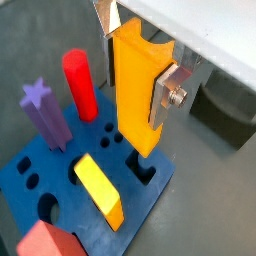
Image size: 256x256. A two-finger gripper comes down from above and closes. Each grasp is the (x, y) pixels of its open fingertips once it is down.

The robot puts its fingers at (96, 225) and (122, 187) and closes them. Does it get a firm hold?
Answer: Yes

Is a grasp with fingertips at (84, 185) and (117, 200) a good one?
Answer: No

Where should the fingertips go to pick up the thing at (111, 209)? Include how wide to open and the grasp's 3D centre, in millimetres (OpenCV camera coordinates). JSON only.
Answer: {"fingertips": [[86, 211], [113, 176]], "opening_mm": 44, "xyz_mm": [-29, 58, 189]}

